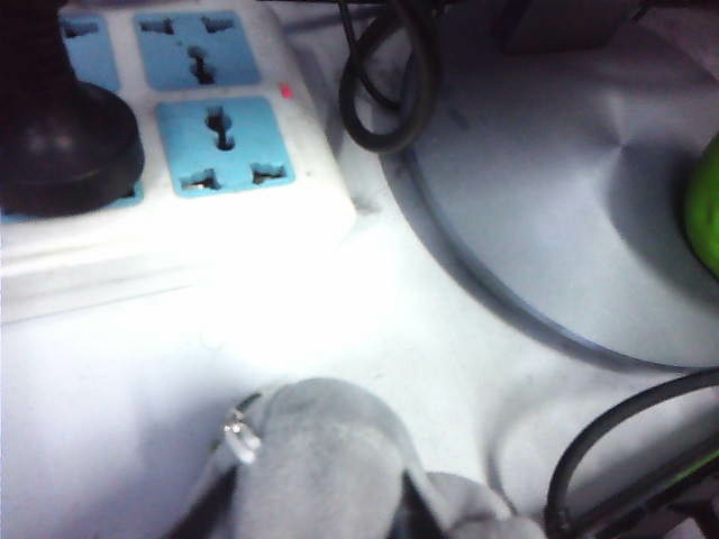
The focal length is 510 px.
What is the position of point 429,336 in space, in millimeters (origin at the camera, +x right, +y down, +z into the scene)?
(21, 23, 176)

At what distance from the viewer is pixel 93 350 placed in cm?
14.8

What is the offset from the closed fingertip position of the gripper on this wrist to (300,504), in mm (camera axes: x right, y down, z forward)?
(-2, 0, -11)

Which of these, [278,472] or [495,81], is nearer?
[278,472]

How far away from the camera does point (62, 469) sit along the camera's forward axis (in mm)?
133

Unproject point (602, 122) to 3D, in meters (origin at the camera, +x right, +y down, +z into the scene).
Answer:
(0.103, -0.065, 0.226)

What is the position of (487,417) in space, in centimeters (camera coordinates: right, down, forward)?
(3.9, 4.8, 16.8)

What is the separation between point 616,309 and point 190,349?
0.482 ft

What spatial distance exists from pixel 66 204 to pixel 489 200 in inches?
5.39

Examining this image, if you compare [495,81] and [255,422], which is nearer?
[255,422]

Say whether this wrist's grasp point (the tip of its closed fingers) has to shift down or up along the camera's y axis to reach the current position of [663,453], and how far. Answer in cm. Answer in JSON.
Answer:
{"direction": "down", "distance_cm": 2.6}

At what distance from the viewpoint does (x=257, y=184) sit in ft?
0.490

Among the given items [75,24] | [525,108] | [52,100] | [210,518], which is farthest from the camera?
[525,108]

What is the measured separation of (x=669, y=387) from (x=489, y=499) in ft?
0.236

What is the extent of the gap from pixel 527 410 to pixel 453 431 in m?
0.028

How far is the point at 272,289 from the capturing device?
0.557 ft

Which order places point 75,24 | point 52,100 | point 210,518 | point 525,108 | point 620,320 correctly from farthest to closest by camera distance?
1. point 525,108
2. point 620,320
3. point 75,24
4. point 52,100
5. point 210,518

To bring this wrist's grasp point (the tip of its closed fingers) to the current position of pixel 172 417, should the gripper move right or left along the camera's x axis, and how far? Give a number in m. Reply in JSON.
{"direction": "left", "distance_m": 0.046}

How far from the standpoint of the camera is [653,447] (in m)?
0.178

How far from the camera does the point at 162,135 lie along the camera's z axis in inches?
5.80

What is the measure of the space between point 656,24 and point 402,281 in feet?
0.811

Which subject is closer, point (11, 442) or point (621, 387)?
point (11, 442)

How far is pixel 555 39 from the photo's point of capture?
233 mm

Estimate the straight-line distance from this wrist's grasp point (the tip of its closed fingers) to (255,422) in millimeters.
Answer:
15

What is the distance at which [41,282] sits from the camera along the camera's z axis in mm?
131

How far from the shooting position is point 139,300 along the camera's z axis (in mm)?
157

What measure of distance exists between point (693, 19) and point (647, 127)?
14.5cm
